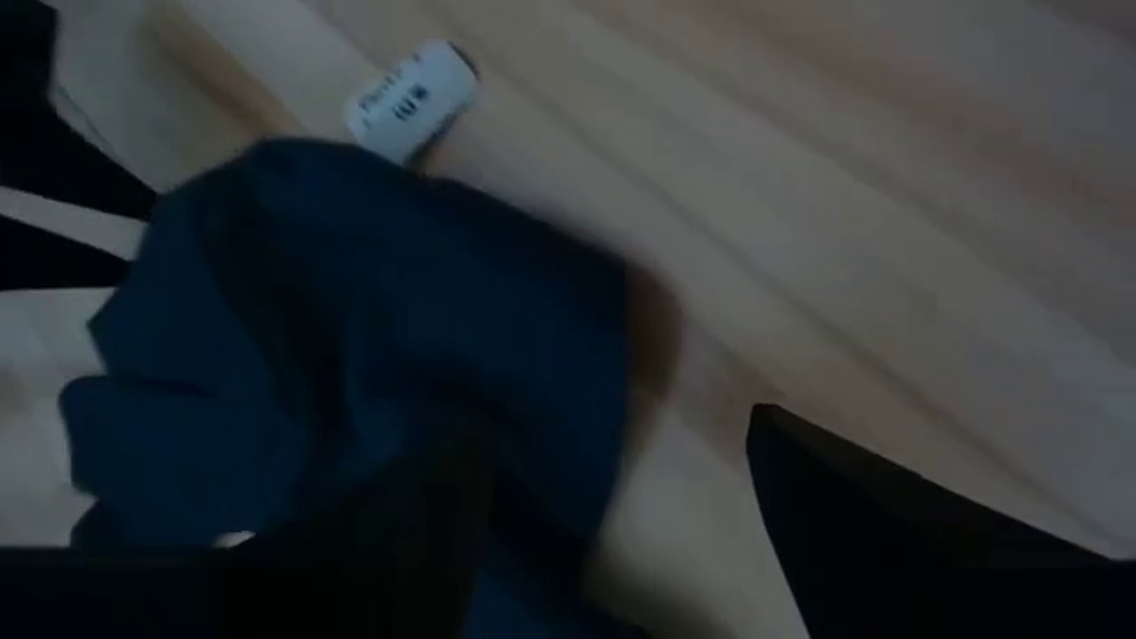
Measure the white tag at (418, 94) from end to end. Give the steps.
Real size ~ 5.2 cm
Edge pixels: (363, 148), (462, 53)
Size in the image = sqrt((462 - 363)**2 + (148 - 53)**2) = 137 px
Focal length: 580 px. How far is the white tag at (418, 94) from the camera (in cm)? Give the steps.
Distance = focal length * real size / size in the image = 580 * 5.2 / 137 = 22.0 cm
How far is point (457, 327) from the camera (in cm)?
20.6
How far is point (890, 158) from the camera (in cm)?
15.5
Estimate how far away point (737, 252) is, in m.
0.174
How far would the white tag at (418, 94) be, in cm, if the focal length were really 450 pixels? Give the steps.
Distance = focal length * real size / size in the image = 450 * 5.2 / 137 = 17.1 cm
